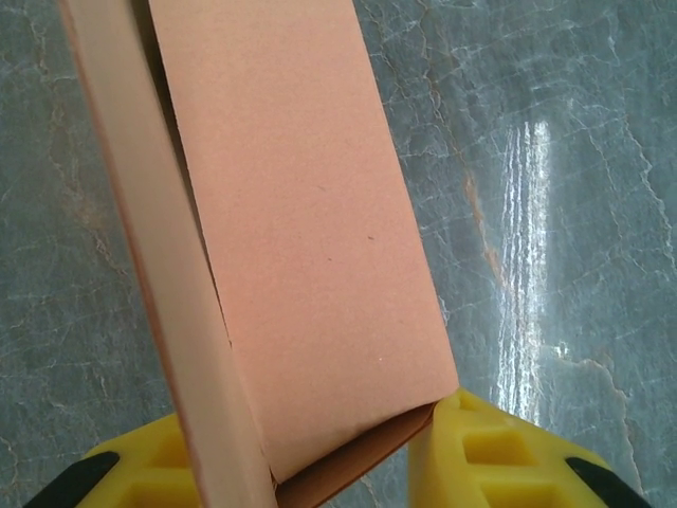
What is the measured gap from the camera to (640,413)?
0.184m

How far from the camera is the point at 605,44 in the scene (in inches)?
7.71

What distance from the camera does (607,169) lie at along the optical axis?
0.192 m

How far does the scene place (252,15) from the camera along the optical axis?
0.080 meters

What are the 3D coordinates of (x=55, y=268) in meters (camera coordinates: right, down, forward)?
(-0.118, 0.006, 0.176)

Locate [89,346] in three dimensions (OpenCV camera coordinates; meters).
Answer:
(-0.103, 0.039, 0.174)

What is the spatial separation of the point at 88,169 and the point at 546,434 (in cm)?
19.2

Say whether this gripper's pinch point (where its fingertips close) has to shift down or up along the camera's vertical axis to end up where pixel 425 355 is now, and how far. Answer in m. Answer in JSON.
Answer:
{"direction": "up", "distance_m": 0.017}

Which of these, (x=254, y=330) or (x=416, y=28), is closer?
(x=254, y=330)

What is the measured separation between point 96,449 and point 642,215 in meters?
0.225

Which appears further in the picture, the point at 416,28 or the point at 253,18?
the point at 416,28

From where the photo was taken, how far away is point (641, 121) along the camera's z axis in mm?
194

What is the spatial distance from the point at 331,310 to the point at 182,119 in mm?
43

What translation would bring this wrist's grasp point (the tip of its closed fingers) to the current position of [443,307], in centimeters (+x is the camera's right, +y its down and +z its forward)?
(4.7, -1.2, 9.0)

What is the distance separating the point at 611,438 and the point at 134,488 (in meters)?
0.203

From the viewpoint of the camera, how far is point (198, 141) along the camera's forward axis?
0.074 metres

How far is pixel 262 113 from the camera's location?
0.077 metres

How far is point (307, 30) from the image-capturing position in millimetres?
82

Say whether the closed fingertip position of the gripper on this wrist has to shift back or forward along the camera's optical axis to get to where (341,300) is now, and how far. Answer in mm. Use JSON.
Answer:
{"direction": "back", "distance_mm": 19}

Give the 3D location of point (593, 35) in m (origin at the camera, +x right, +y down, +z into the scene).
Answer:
(0.124, -0.104, 0.196)

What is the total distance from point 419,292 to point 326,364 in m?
0.021

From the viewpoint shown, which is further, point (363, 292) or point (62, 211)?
point (62, 211)

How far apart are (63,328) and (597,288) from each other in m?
0.234

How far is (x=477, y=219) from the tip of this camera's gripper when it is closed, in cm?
12.4

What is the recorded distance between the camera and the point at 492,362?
18.3cm
